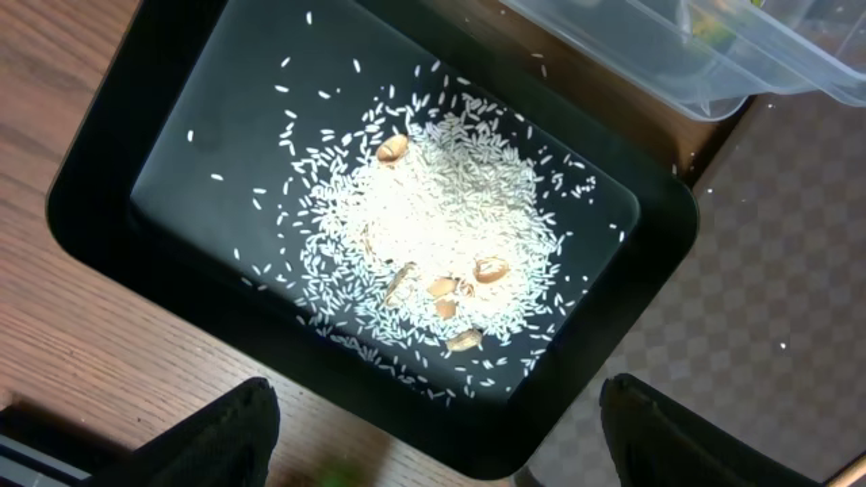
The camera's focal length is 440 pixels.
How far in front of the end effector tip, along its axis, is the shallow black rectangular tray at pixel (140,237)? (in inches) Reply in plain English.
Around 5.8 in forward.
I need to center on the shallow black rectangular tray. Shift left or right? Reply in plain English.
Hmm, left.
